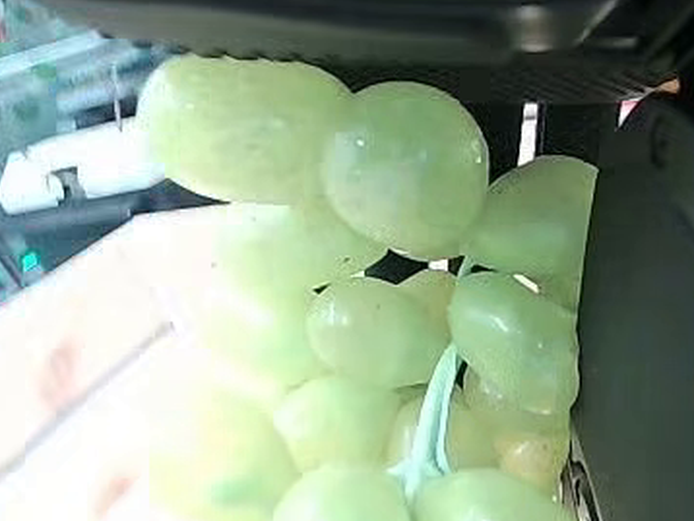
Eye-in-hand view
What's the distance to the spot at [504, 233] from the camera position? 3.3 inches.
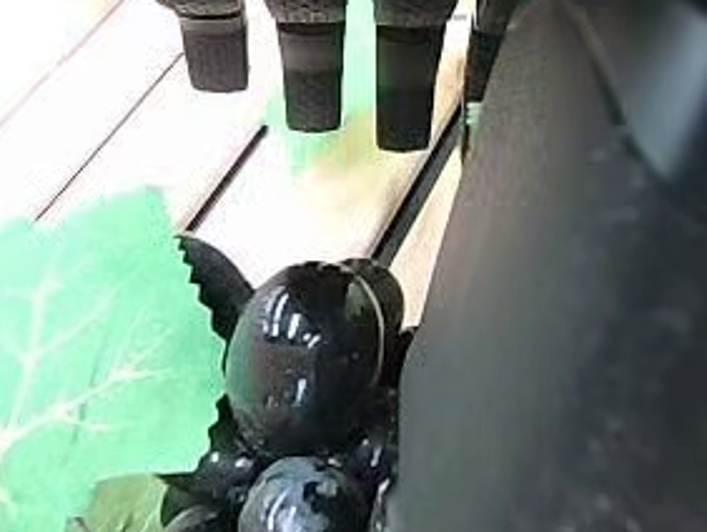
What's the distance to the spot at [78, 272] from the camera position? 4.8 inches.
